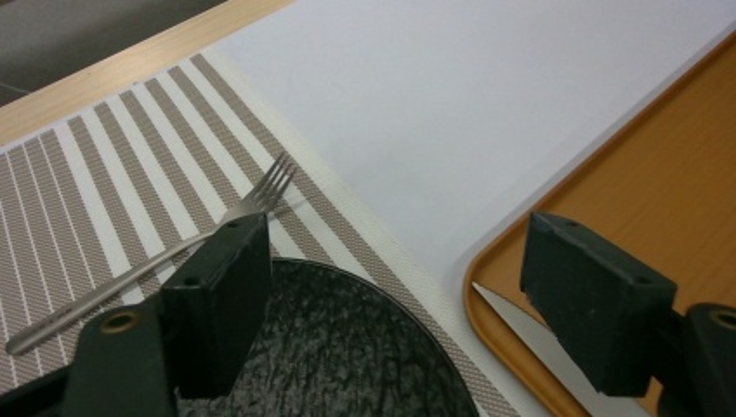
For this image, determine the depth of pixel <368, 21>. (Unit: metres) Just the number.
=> 0.349
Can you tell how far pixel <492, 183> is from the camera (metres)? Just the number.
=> 0.246
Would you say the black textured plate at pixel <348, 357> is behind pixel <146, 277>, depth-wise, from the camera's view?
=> no
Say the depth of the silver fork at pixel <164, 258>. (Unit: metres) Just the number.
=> 0.236
